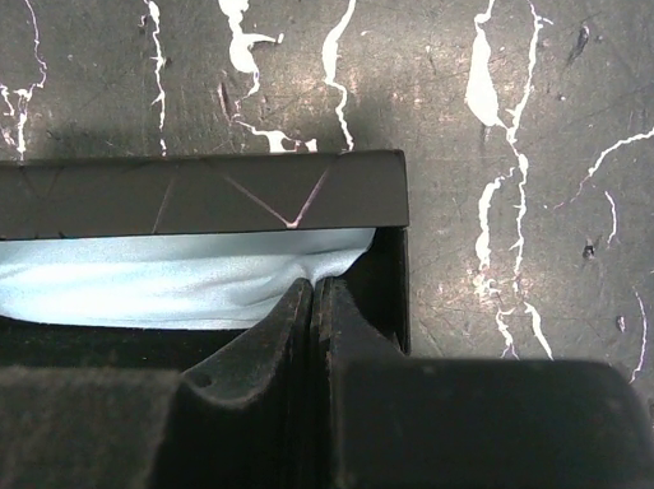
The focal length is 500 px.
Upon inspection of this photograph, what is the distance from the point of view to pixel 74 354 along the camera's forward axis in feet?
0.512

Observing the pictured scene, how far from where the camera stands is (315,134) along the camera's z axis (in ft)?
0.482

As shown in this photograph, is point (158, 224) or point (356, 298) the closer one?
point (158, 224)

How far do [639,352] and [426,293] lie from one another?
7.1cm

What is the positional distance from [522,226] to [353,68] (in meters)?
0.069

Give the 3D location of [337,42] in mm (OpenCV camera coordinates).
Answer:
(3, -58, 141)

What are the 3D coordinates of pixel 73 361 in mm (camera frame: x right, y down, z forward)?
(-77, 35, 155)

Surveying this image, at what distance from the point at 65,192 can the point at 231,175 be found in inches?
1.62

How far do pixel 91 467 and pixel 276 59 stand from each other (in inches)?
5.13

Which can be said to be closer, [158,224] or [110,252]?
[158,224]

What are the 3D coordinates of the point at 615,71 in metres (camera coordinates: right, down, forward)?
(0.083, -0.050, 0.139)

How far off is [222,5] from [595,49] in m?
0.107

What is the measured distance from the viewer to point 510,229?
15.0 centimetres

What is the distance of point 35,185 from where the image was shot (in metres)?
0.125

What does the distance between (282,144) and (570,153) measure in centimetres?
8.5

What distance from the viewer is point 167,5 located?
141 millimetres

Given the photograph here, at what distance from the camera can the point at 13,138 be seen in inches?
5.95

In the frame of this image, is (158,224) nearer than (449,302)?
Yes

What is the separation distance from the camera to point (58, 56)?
145 mm

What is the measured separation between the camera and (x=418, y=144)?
0.479 ft

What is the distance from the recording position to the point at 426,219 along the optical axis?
151mm
